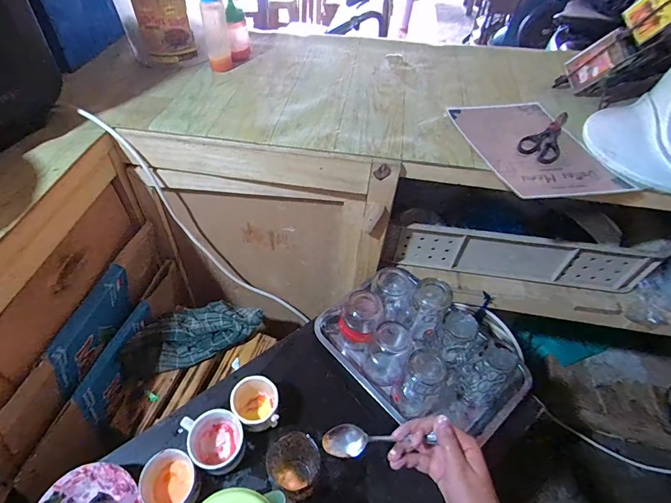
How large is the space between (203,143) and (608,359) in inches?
59.77

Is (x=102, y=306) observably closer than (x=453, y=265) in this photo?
Yes

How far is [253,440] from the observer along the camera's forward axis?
655 millimetres

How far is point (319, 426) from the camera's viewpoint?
2.296ft

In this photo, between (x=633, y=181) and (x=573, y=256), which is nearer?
(x=633, y=181)

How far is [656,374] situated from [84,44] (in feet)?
7.032

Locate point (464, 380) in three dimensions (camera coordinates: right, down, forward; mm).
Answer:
(225, 229, 703)

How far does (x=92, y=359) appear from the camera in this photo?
725 millimetres

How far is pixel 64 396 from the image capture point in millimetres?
643

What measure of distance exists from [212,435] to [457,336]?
0.456 metres

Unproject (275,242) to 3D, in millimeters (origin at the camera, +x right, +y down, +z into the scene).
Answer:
(-153, -22, 941)

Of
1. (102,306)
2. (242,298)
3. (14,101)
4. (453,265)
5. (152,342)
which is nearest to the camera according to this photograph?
(14,101)

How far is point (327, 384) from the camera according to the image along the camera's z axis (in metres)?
0.747

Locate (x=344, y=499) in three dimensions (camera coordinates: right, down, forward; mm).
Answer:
(12, 400, 618)

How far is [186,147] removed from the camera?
738 mm

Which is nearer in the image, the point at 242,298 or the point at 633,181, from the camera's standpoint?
the point at 633,181

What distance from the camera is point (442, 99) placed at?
86.4cm

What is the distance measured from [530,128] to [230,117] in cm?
60.2

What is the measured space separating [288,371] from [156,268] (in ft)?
1.496

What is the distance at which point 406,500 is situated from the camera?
61.2 centimetres

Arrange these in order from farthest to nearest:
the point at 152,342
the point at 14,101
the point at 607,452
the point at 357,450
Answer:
the point at 607,452, the point at 152,342, the point at 14,101, the point at 357,450

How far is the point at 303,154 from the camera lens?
2.317 feet

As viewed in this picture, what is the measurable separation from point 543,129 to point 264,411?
75.7 centimetres
